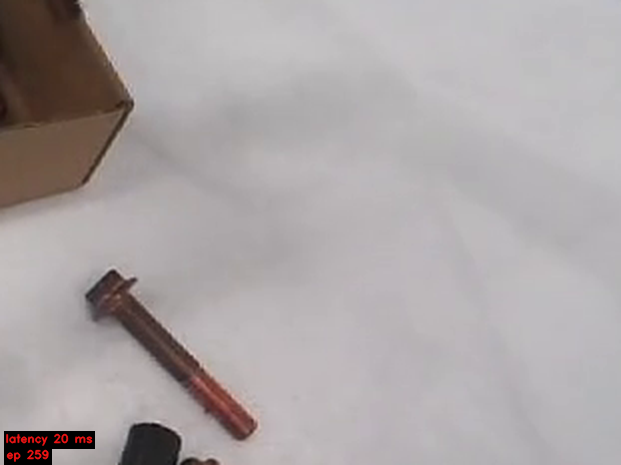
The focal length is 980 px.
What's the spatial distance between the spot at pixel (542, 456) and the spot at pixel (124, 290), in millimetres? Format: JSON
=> {"answer_mm": 182}
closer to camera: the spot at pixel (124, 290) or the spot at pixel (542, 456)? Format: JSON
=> {"answer": "spot at pixel (124, 290)"}
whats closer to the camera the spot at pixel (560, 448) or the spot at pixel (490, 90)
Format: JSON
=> {"answer": "spot at pixel (560, 448)"}
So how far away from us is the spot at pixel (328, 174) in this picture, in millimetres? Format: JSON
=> {"answer_mm": 420}
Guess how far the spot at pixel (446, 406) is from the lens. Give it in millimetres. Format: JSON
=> {"answer_mm": 385}
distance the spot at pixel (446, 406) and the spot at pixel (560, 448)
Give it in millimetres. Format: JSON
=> {"answer_mm": 53}
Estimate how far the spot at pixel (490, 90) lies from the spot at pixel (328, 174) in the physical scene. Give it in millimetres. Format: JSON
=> {"answer_mm": 129}
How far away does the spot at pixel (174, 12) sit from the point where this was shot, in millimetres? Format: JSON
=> {"answer_mm": 423}
